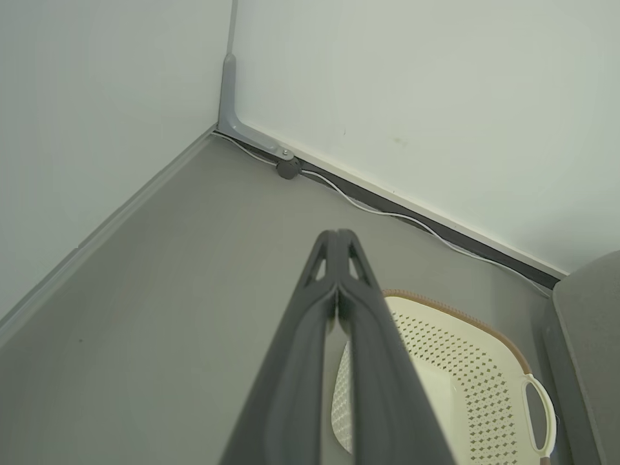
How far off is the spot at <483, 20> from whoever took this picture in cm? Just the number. 46.7
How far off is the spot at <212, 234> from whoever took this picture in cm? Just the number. 58.5
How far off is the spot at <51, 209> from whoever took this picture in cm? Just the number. 35.7
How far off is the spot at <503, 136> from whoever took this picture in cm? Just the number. 58.0
